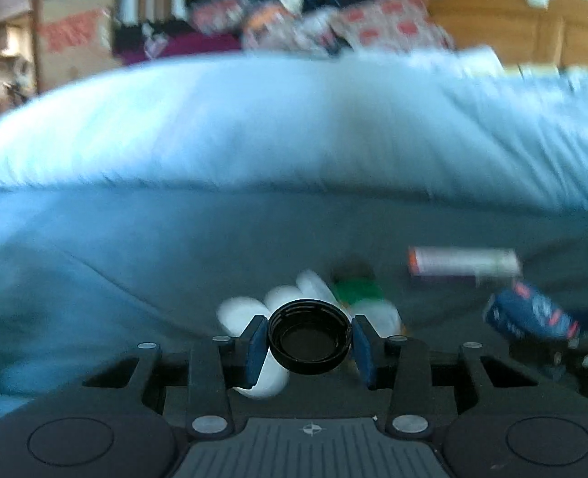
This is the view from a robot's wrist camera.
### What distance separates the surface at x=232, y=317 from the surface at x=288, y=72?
Around 44.0 centimetres.

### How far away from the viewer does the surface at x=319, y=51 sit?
Around 130.0 centimetres.

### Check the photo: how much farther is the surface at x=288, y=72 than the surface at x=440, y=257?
Around 21.2 centimetres.

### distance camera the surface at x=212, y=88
Around 53.4 centimetres.

